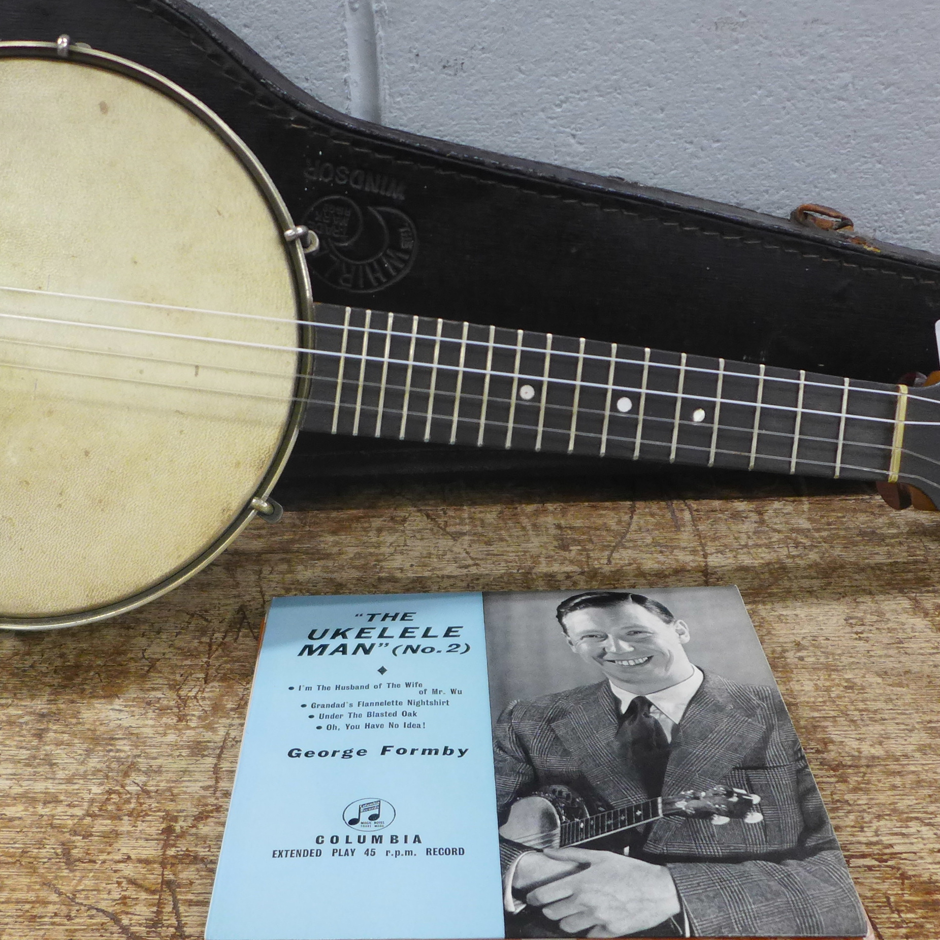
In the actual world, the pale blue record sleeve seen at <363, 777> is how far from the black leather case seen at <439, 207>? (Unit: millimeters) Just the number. 218
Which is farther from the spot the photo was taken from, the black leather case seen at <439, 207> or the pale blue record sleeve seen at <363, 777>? black leather case
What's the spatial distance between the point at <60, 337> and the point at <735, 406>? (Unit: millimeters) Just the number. 236
